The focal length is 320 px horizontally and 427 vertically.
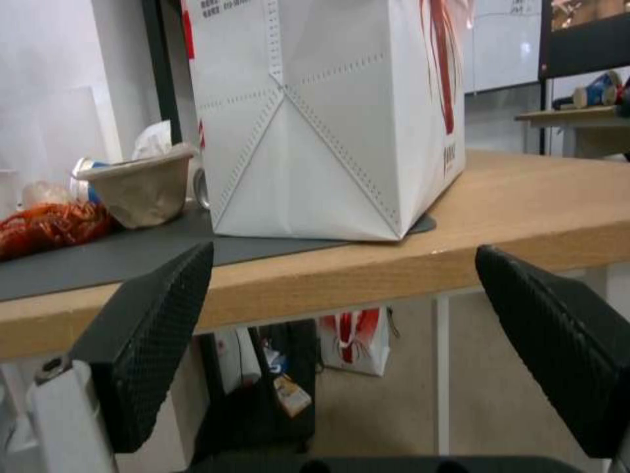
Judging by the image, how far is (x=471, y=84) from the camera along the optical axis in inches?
98.94

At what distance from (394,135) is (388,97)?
0.02 meters

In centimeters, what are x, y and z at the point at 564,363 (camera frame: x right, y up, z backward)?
(6.3, -2.4, -8.1)

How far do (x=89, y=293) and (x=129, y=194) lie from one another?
0.20 m

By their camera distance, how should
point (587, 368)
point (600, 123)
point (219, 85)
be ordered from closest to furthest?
point (587, 368)
point (219, 85)
point (600, 123)

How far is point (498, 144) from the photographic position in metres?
2.93

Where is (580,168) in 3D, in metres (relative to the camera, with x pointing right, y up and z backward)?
(0.288, 0.059, -0.348)

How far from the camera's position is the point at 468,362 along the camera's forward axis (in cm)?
141.1

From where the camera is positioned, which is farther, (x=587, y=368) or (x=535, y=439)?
(x=535, y=439)

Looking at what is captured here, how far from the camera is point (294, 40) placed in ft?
0.80

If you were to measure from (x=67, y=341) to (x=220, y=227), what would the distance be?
0.469 ft

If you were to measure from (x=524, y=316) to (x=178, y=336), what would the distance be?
0.338 ft

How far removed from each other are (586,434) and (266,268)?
18.3cm

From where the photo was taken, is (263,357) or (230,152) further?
(263,357)

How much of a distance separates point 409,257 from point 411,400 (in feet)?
3.99

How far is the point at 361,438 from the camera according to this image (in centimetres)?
115.4

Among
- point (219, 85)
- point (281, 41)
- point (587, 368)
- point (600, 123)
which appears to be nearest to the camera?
point (587, 368)

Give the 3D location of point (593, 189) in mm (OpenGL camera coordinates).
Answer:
(231, 32, -267)

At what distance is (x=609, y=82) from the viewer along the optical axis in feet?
3.65

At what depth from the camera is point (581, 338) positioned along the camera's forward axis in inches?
3.00

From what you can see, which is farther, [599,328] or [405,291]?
[405,291]

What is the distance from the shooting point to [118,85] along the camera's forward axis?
0.88 meters

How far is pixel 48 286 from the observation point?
27.3cm
